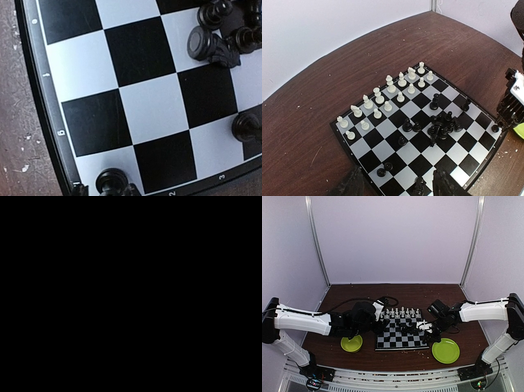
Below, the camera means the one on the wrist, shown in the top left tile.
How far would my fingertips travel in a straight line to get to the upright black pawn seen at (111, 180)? 0.010 m
